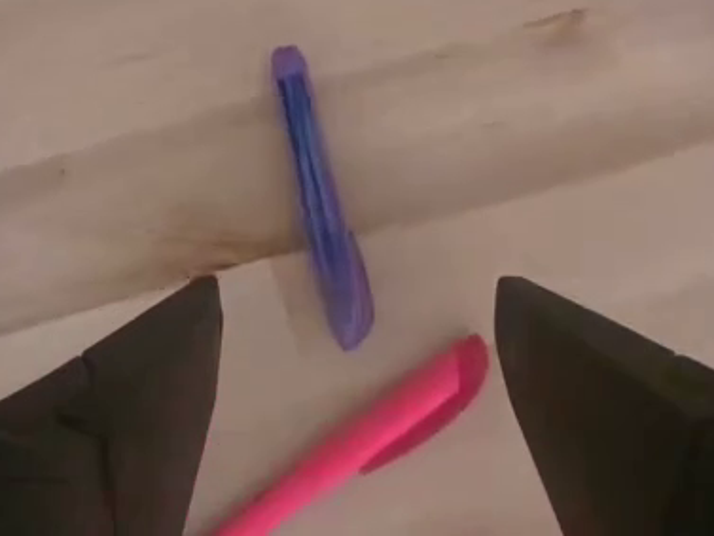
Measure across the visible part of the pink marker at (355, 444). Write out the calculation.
Real size: about 1.6 cm
Edges: (343, 428), (374, 469)
Size in the image = sqrt((374 - 343)^2 + (469 - 428)^2) = 51 px
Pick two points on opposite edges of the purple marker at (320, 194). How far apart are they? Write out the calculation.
Real size: about 9.0 cm
Edges: (284, 48), (358, 342)
Size in the image = sqrt((358 - 284)^2 + (342 - 48)^2) = 303 px
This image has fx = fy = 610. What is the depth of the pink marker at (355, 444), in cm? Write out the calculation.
Distance = focal length * real size / size in the image = 610 * 1.6 / 51 = 19.1 cm
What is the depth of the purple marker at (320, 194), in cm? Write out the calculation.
Distance = focal length * real size / size in the image = 610 * 9.0 / 303 = 18.1 cm
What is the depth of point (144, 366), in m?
0.07
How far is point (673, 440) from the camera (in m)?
0.06
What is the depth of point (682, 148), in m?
0.19
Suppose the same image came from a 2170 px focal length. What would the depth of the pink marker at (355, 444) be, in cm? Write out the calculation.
Distance = focal length * real size / size in the image = 2170 * 1.6 / 51 = 68.1 cm
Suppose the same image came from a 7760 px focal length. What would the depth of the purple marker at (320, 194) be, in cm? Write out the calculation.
Distance = focal length * real size / size in the image = 7760 * 9.0 / 303 = 230.5 cm
